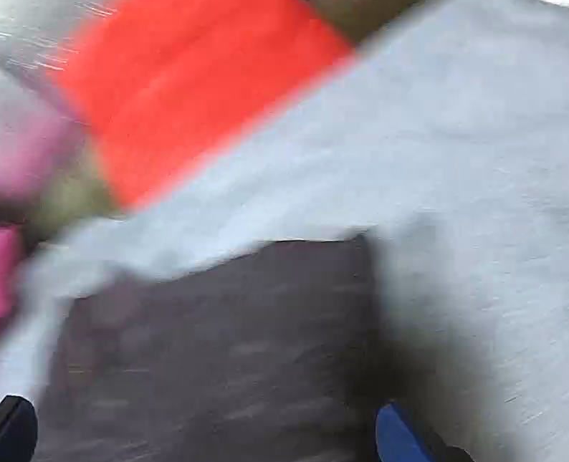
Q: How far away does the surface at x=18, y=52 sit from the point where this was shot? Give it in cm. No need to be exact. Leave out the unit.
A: 63
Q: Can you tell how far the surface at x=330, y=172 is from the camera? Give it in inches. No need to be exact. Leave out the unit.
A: 12
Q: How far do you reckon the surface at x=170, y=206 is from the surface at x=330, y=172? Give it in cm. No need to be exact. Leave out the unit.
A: 20
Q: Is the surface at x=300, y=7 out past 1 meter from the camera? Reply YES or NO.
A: NO.
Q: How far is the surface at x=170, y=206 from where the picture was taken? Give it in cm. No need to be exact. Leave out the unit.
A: 44
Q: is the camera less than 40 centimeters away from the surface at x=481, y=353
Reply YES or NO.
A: YES.
